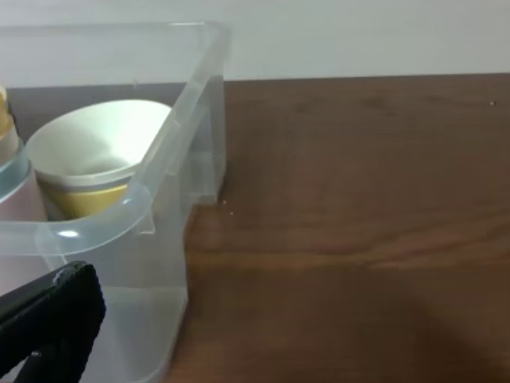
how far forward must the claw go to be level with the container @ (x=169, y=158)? 11.8 cm
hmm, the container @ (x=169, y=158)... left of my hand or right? left
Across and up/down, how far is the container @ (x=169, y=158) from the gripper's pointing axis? left: 6.7 cm, down: 2.4 cm
